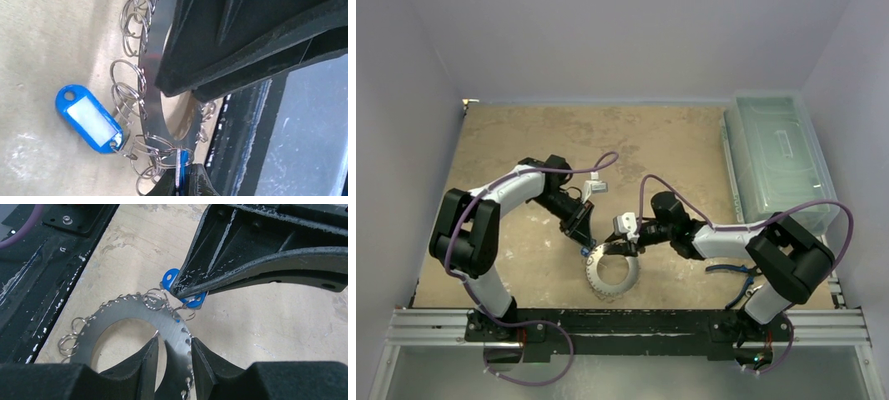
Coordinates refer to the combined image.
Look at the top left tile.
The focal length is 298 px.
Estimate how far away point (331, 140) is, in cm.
60.4
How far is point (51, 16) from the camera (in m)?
0.168
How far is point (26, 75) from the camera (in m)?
0.163
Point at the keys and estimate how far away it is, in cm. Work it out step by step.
Pixel: (88, 118)
Endpoints: (61, 88), (118, 149)
Size in the image = √((118 − 61)² + (149 − 88)²) = 83 px
Actual size ≈ 5.2 cm
Distance from the camera = focal length × actual size / size in the image = 298 × 5.2 / 83 = 18.7 cm
